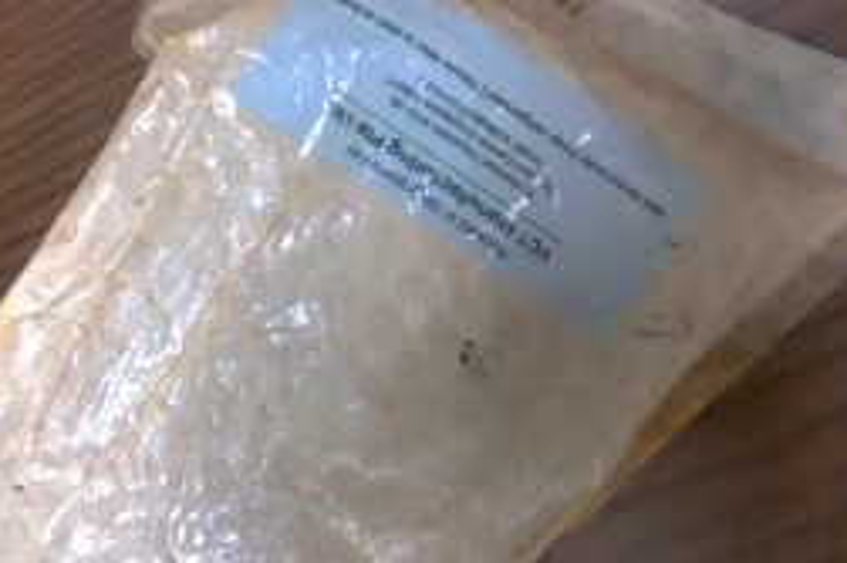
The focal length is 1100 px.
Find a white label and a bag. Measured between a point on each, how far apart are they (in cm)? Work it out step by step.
White label: pixel (410, 96), depth: about 18.3 cm
Bag: pixel (484, 190), depth: about 18.8 cm
Gap in the image plane: about 2.0 cm
Depth gap = 18.8 - 18.3 = 0.5 cm
Straight-line distance = sqrt(gap in the image plane^2 + depth gap^2) = sqrt(2.0^2 + 0.5^2) = 2.1 cm
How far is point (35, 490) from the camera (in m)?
0.205
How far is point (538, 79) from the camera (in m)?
0.182
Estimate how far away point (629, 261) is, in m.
0.189
